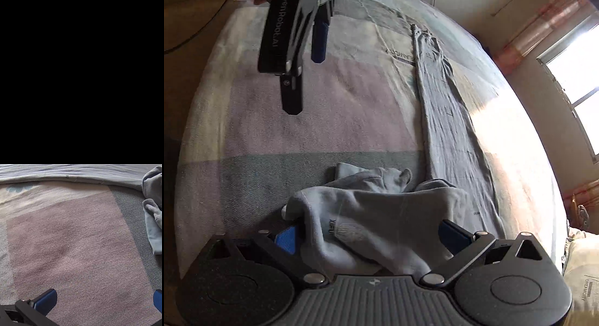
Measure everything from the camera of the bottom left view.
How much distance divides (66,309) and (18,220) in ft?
0.472

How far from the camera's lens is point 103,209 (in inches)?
8.44

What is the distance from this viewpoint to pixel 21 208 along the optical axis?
0.216 metres

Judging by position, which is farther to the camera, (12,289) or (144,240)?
(144,240)

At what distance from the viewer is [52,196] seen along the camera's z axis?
0.733 feet

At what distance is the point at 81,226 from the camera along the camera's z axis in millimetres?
204

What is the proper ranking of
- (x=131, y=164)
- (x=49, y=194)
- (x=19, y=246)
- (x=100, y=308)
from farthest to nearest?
(x=131, y=164) > (x=49, y=194) > (x=19, y=246) > (x=100, y=308)

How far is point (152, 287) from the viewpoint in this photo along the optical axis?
0.170 meters

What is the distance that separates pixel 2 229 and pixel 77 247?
0.391 feet

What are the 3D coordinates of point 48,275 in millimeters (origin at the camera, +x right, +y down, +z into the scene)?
(-41, 38, 180)

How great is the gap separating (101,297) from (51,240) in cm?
9.8

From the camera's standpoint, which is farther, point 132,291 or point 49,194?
point 49,194

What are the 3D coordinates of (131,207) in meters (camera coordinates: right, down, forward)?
(0.076, -0.059, 0.215)

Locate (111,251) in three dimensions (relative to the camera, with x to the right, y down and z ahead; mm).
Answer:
(39, 9, 190)

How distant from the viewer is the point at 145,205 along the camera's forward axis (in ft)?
0.663

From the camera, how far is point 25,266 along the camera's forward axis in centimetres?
18.3

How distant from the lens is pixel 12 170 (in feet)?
0.818

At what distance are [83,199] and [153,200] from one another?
0.110 metres

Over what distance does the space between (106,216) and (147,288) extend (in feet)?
0.376

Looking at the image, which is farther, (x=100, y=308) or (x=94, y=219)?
(x=94, y=219)

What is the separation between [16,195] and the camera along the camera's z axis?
8.88 inches

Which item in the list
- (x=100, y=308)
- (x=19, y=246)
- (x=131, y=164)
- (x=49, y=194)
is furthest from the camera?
(x=131, y=164)

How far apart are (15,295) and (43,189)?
0.166 meters
